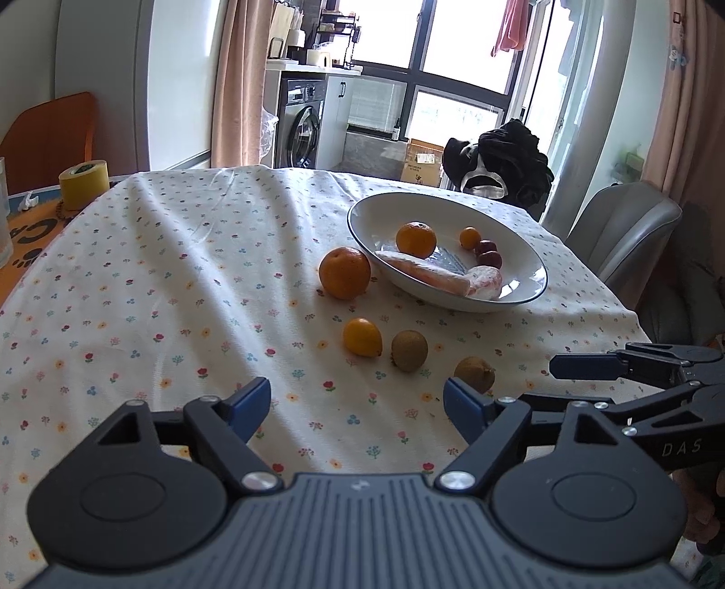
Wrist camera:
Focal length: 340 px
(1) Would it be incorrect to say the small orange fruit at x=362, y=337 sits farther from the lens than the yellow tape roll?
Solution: Yes.
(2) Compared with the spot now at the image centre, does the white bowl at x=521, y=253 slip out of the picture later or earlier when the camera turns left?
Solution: Earlier.
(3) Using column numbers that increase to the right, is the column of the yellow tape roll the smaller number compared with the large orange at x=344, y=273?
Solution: Yes.
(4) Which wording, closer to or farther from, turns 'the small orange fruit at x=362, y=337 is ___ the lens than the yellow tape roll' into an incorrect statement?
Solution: Farther from.
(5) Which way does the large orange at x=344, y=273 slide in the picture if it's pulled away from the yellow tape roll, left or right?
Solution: Right.
